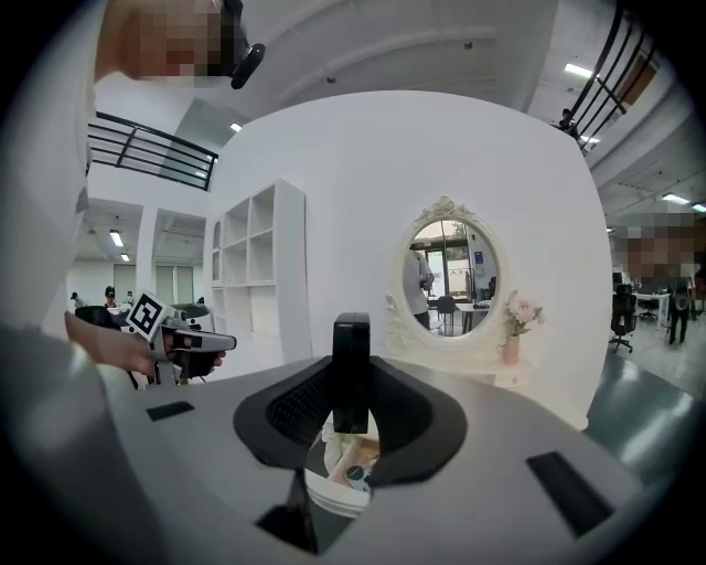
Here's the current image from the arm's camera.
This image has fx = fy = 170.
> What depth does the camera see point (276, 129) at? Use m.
Around 1.324 meters
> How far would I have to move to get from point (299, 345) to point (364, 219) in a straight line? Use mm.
Around 847 millimeters
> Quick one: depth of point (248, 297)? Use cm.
Around 137.3 centimeters
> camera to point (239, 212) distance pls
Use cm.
Around 118.6 centimeters
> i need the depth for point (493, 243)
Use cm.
Around 60.4 centimeters
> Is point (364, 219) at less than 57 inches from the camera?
Yes
